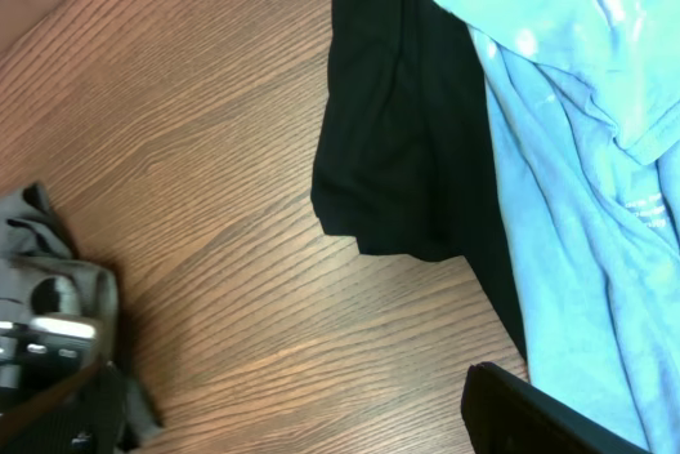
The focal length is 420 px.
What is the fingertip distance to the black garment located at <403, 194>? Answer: 23.7 centimetres.
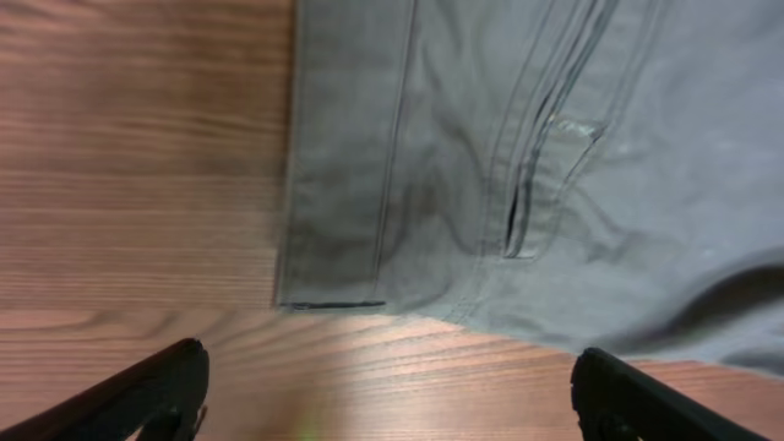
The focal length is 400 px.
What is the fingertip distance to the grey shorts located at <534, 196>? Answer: 12.5 centimetres.
